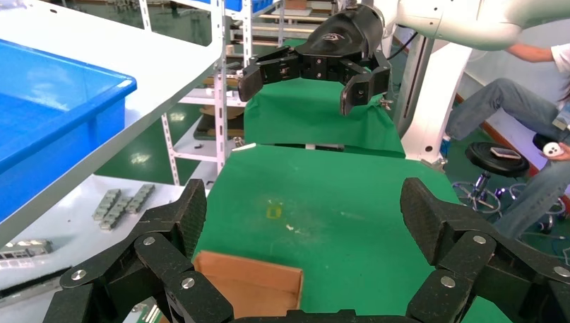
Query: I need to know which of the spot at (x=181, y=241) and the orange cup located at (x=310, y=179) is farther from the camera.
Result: no orange cup visible
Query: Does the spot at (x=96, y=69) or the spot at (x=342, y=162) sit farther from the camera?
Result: the spot at (x=342, y=162)
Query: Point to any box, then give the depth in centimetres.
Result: (x=245, y=280), 54 centimetres
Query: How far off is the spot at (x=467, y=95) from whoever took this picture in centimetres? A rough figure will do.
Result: around 357 centimetres
